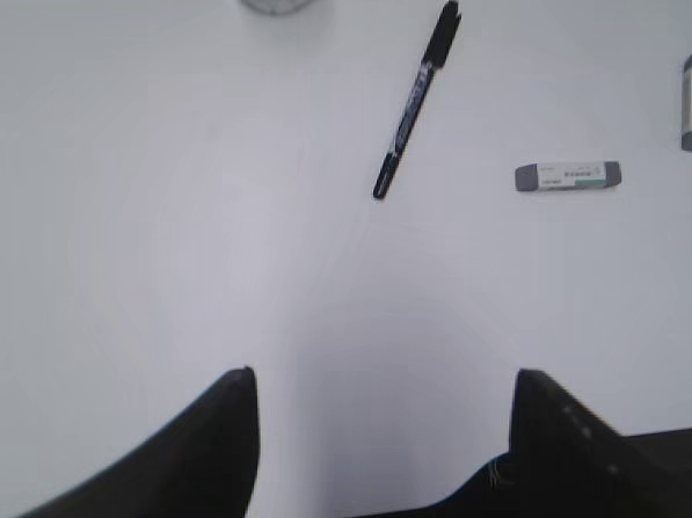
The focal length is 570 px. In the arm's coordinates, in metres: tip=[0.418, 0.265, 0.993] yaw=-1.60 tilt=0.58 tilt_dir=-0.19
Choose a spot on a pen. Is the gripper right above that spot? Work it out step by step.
Pen: at (436, 52)
Where the gripper would land: (338, 385)
Error right in the picture ≈ 0.058 m
Error up in the picture ≈ 0.210 m
Picture right, in the arm's axes = (cos(yaw), sin(yaw)) = (cos(-1.60), sin(-1.60)) = (-0.029, -1.000)
Picture up, in the arm's axes = (-sin(yaw), cos(yaw)) = (1.000, -0.029)
Move = error right × picture right + error up × picture up = 0.058 × (-0.029, -1.000) + 0.210 × (1.000, -0.029) = (0.208, -0.064) m
New position = tip + move = (0.418, 0.265) + (0.208, -0.064) = (0.626, 0.201) m
Distance to move = √(0.208² + (-0.064)²) = 0.218 m
Lined up (within 0.02 m)? 0.218 ≥ 0.02, so no
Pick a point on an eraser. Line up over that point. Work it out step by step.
Eraser: at (560, 176)
Where the gripper would land: (338, 385)
Error right in the picture ≈ 0.136 m
Error up in the picture ≈ 0.130 m
Picture right, in the arm's axes = (cos(yaw), sin(yaw)) = (cos(-1.60), sin(-1.60)) = (-0.029, -1.000)
Picture up, in the arm's axes = (-sin(yaw), cos(yaw)) = (1.000, -0.029)
Move = error right × picture right + error up × picture up = 0.136 × (-0.029, -1.000) + 0.130 × (1.000, -0.029) = (0.126, -0.140) m
New position = tip + move = (0.418, 0.265) + (0.126, -0.140) = (0.544, 0.125) m
Distance to move = √(0.126² + (-0.140)²) = 0.188 m
Lined up before moving (within 0.02 m)? 0.188 ≥ 0.02, so no
